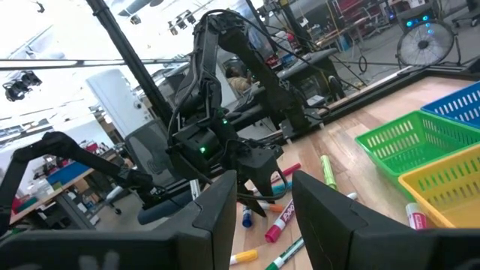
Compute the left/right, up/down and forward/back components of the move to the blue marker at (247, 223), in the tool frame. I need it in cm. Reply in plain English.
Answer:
The TCP reaches the blue marker at (247, 223) after a tool-frame translation of 0.1 centimeters right, 25.6 centimeters down and 27.4 centimeters forward.
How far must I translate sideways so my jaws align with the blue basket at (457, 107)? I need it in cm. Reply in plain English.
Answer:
The horizontal offset in the image from the tool tip to the blue basket at (457, 107) is 34.0 centimeters right.
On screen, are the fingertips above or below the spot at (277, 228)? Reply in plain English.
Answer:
In the picture, the fingertips are above the spot at (277, 228).
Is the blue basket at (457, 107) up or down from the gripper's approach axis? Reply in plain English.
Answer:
In the end effector's frame, pointing straight at the blue basket at (457, 107) requires the gripper to move down.
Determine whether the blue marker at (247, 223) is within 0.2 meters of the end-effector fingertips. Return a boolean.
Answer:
False
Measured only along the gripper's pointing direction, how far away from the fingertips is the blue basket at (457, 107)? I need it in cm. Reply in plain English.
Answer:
To be level with the blue basket at (457, 107), the gripper must still advance 28.9 centimeters.
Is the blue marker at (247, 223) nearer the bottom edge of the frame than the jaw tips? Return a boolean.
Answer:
True.
